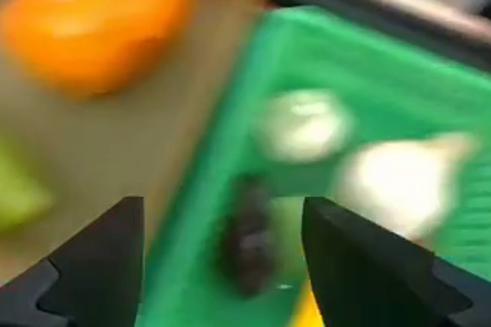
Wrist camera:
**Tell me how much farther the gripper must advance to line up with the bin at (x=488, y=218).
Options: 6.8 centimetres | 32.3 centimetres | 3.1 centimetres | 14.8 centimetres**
6.8 centimetres

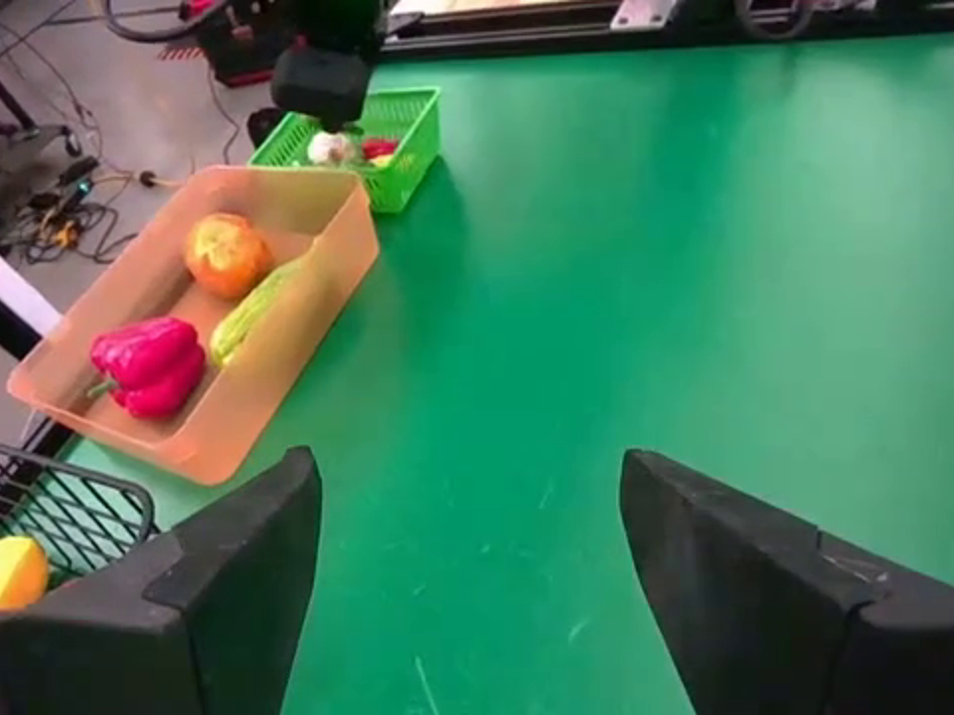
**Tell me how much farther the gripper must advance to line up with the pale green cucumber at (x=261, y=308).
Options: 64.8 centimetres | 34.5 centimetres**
34.5 centimetres

